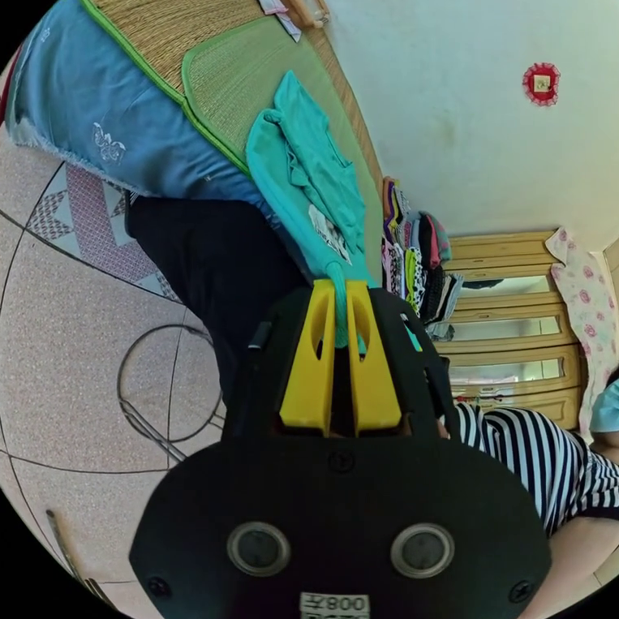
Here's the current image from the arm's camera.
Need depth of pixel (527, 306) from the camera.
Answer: 195 cm
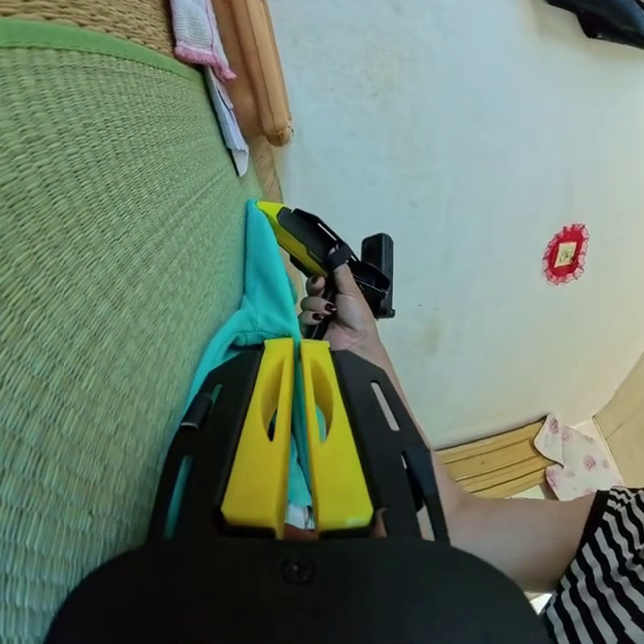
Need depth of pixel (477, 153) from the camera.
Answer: 101 cm
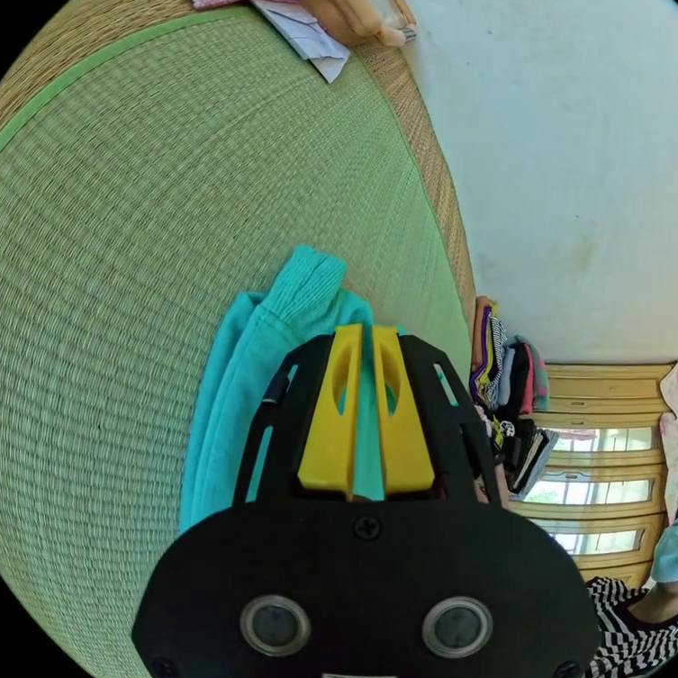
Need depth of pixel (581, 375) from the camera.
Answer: 180 cm
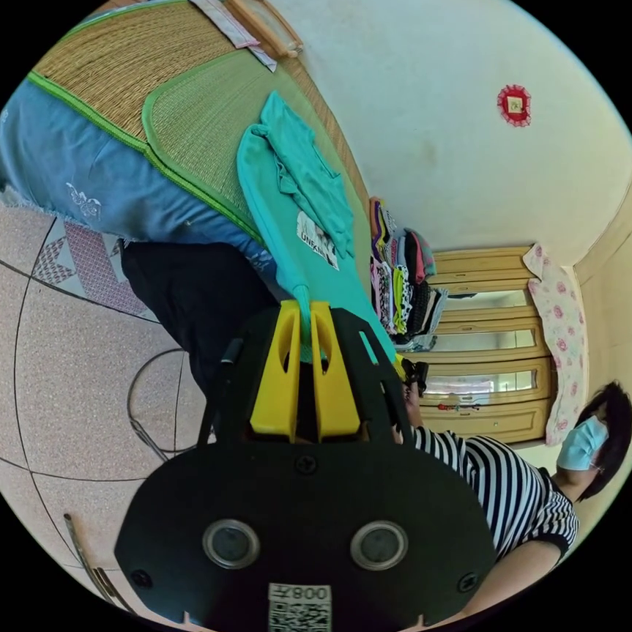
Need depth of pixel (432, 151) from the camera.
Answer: 126 cm
